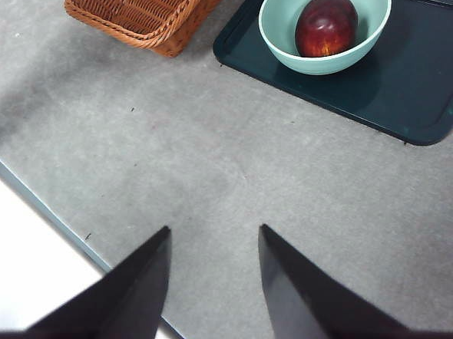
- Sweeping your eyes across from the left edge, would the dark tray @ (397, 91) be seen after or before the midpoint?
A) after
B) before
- A)
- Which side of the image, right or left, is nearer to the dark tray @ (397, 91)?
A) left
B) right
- B)
